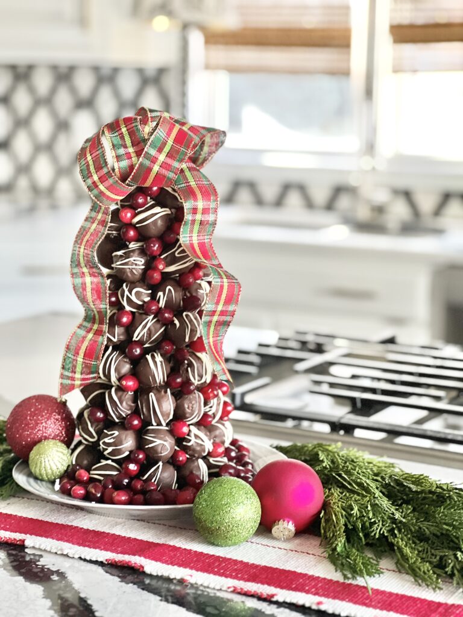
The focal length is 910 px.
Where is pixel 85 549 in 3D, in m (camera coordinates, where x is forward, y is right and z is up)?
(0.73, -0.12, -0.19)

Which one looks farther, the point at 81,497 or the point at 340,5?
the point at 340,5

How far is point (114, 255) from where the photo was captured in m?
0.81

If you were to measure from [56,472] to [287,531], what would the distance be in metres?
0.22

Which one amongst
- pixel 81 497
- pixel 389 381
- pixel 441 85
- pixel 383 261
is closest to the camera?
pixel 81 497

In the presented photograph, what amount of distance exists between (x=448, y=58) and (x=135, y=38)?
45.8 inches

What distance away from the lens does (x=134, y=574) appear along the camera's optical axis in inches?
27.5

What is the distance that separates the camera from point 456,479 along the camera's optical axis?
0.92 m

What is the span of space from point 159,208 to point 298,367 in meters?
0.61

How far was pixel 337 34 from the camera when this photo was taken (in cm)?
356

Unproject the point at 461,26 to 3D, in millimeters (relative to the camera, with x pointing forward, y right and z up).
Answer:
(3318, 838, 1027)

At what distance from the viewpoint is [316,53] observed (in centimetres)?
363

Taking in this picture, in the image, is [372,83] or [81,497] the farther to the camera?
[372,83]

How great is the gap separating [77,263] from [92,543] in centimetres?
25

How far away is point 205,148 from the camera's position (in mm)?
875

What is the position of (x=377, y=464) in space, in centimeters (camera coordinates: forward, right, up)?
(88, 14, -15)

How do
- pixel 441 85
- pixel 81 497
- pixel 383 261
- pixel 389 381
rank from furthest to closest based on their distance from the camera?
pixel 441 85 > pixel 383 261 > pixel 389 381 > pixel 81 497

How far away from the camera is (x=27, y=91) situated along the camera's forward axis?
149 inches

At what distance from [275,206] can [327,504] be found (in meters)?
3.04

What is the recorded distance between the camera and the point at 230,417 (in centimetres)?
112

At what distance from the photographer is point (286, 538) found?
30.2 inches

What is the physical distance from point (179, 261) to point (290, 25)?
3044 millimetres

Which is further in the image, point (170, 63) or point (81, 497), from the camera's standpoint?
point (170, 63)
